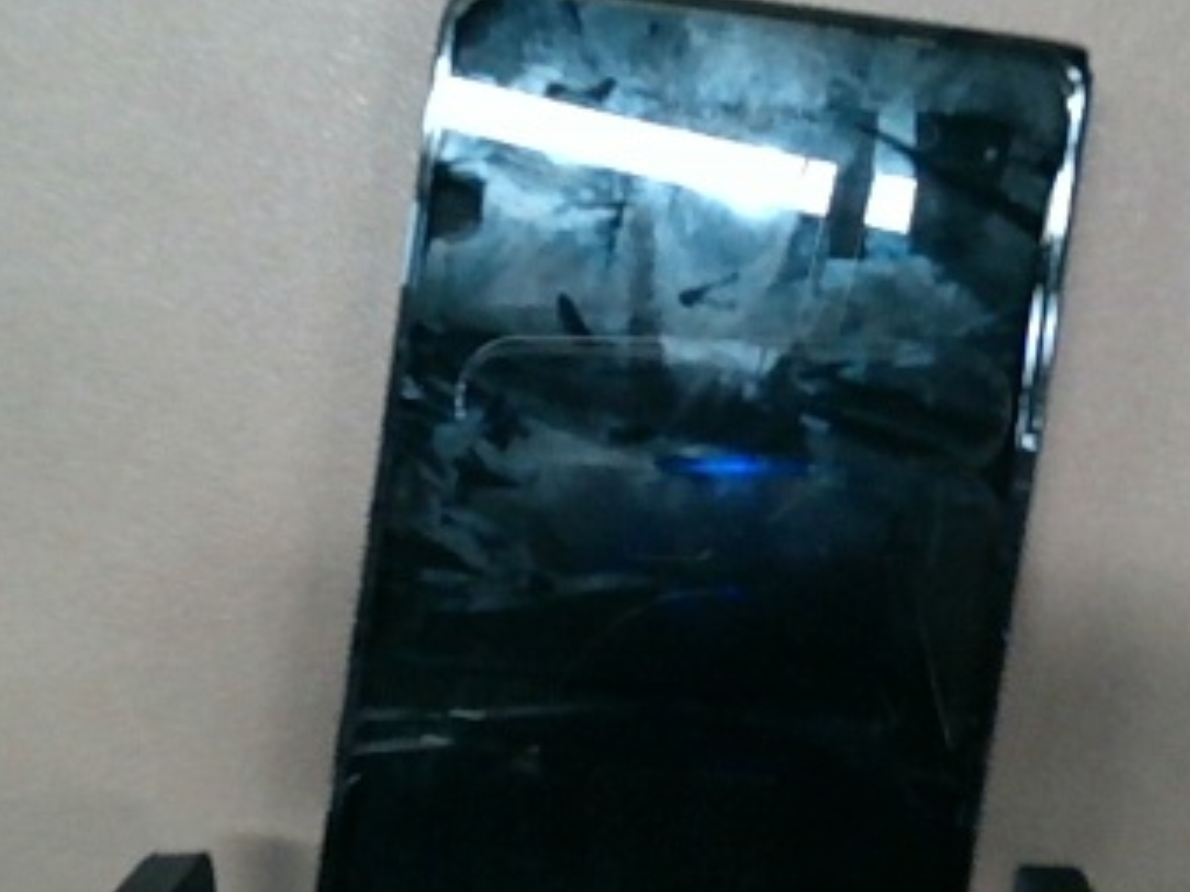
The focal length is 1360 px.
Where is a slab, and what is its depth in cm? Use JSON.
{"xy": [708, 610], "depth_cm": 14.5}
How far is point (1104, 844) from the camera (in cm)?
15.8
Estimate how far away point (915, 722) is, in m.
0.145
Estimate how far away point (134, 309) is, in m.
0.158
